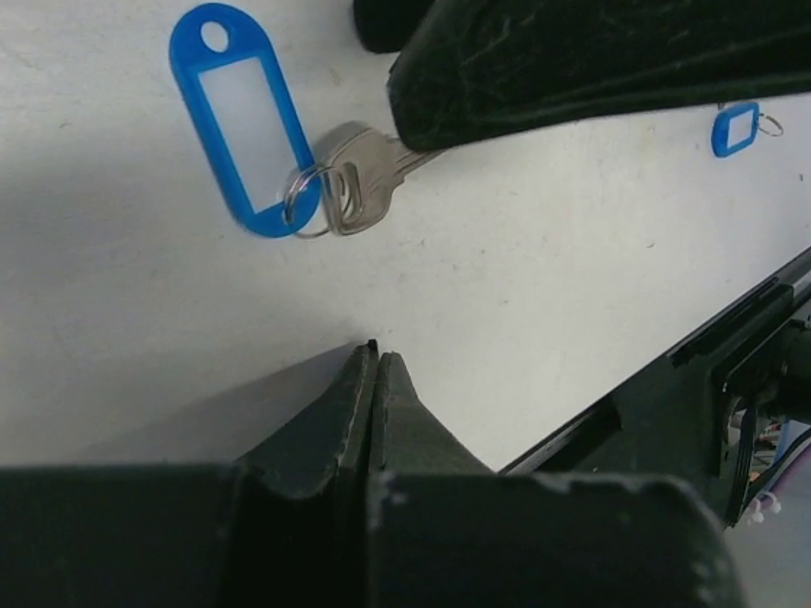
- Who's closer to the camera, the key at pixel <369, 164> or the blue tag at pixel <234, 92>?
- The blue tag
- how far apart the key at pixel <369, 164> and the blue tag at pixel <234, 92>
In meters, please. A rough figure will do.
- 0.04 meters
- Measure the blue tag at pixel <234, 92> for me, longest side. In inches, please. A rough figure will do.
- 2 inches
